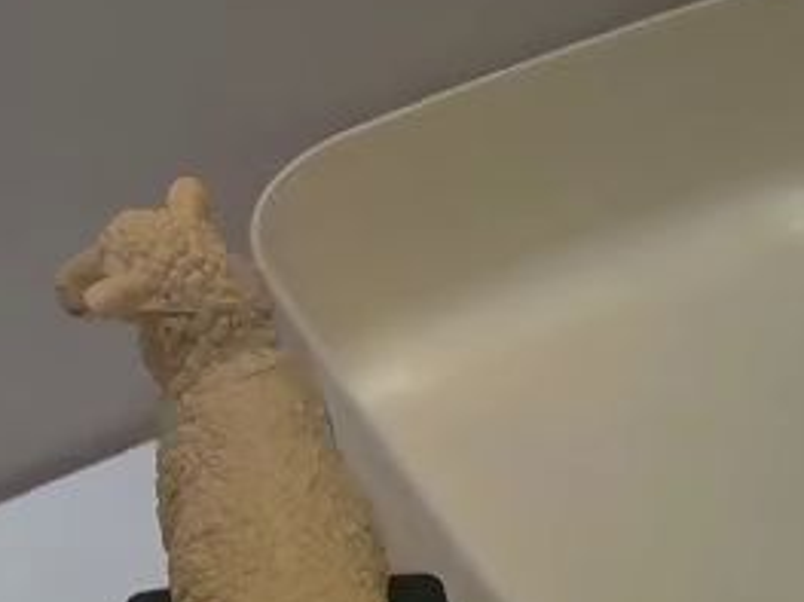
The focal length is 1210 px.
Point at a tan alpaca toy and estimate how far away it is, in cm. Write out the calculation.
Location: (249, 527)
Edges: (165, 554), (362, 498)
Size in the image = sqrt((362 - 165)^2 + (554 - 498)^2) = 205 px
Actual size ≈ 2.8 cm
Distance = focal length * actual size / size in the image = 1210 * 2.8 / 205 = 16.5 cm
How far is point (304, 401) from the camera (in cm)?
16.8
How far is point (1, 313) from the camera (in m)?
0.336
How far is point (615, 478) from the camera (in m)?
0.339
